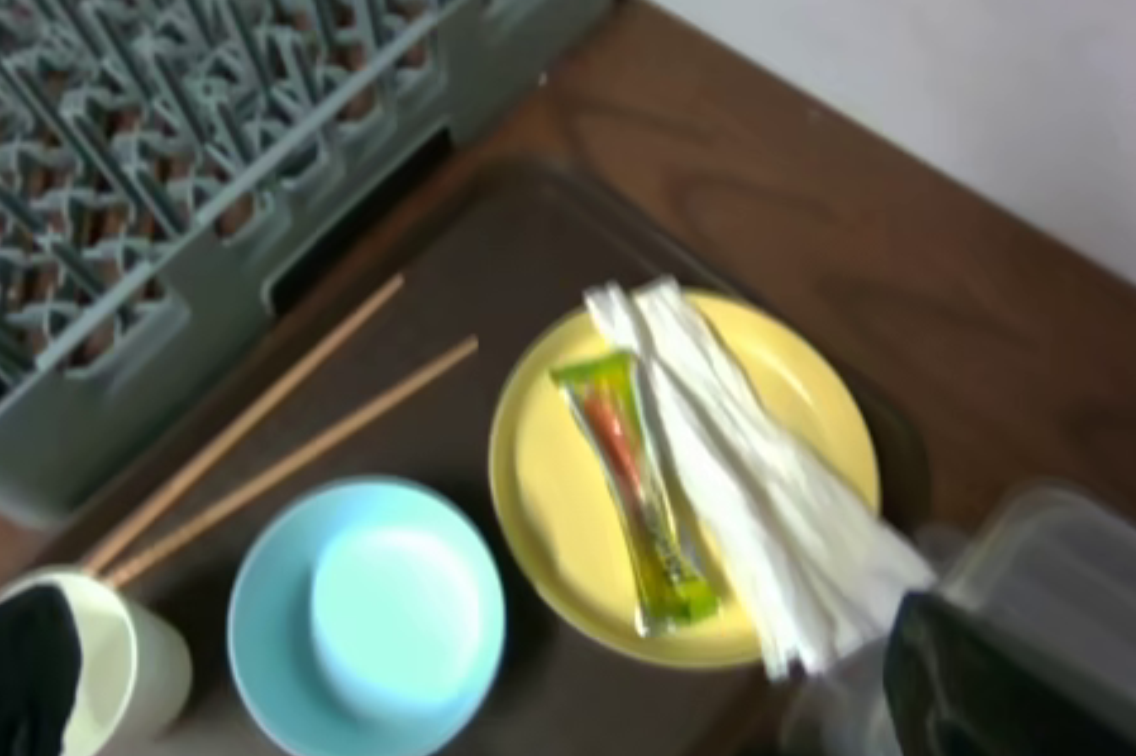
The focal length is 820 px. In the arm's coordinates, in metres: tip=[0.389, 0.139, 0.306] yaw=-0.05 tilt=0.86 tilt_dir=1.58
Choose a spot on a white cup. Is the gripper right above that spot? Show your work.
White cup: at (132, 688)
Going straight down, the gripper lands at: (517, 715)
Offset right in the image ~ -0.150 m
Offset up in the image ~ 0.007 m
Image right, in the arm's axes = (cos(yaw), sin(yaw)) = (cos(-0.05), sin(-0.05)) = (0.999, -0.050)
Image up, in the arm's axes = (-sin(yaw), cos(yaw)) = (0.050, 0.999)
Move = offset right * image right + offset up * image up = -0.150 * (0.999, -0.050) + 0.007 * (0.050, 0.999) = (-0.149, 0.014) m
Goal = tip + move = (0.389, 0.139) + (-0.149, 0.014) = (0.240, 0.153) m
Distance to move = sqrt((-0.149)**2 + 0.014**2) = 0.150 m
Lined up (within 0.02 m)? 0.150 >= 0.02, so no
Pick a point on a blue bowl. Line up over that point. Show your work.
Blue bowl: at (368, 608)
Going straight down, the gripper lands at: (517, 715)
Offset right in the image ~ -0.071 m
Offset up in the image ~ 0.047 m
Image right, in the arm's axes = (cos(yaw), sin(yaw)) = (cos(-0.05), sin(-0.05)) = (0.999, -0.050)
Image up, in the arm's axes = (-sin(yaw), cos(yaw)) = (0.050, 0.999)
Move = offset right * image right + offset up * image up = -0.071 * (0.999, -0.050) + 0.047 * (0.050, 0.999) = (-0.069, 0.051) m
Goal = tip + move = (0.389, 0.139) + (-0.069, 0.051) = (0.320, 0.190) m
Distance to move = sqrt((-0.069)**2 + 0.051**2) = 0.086 m
Lined up already (within 0.02 m)? 0.086 >= 0.02, so no
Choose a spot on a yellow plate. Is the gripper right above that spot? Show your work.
Yellow plate: at (547, 486)
Going straight down, the gripper lands at: (517, 715)
Offset right in the image ~ 0.017 m
Offset up in the image ~ 0.107 m
Image right, in the arm's axes = (cos(yaw), sin(yaw)) = (cos(-0.05), sin(-0.05)) = (0.999, -0.050)
Image up, in the arm's axes = (-sin(yaw), cos(yaw)) = (0.050, 0.999)
Move = offset right * image right + offset up * image up = 0.017 * (0.999, -0.050) + 0.107 * (0.050, 0.999) = (0.022, 0.106) m
Goal = tip + move = (0.389, 0.139) + (0.022, 0.106) = (0.411, 0.245) m
Distance to move = sqrt(0.022**2 + 0.106**2) = 0.108 m
Lined up (within 0.02 m)? 0.108 >= 0.02, so no
